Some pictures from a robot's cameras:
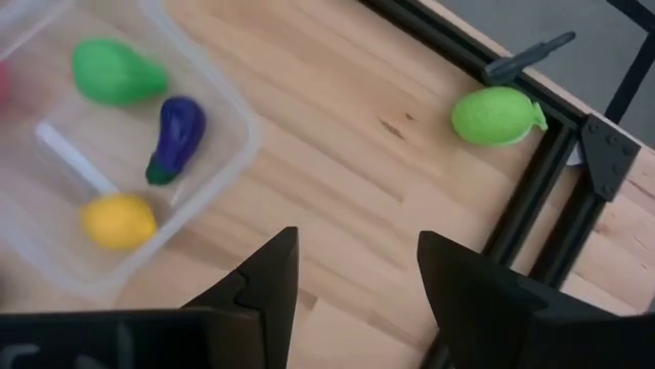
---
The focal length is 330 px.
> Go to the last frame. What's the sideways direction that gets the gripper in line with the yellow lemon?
Left.
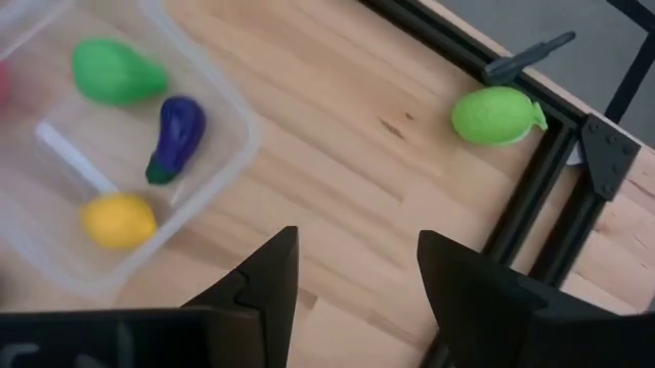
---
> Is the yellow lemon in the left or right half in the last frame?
Left.
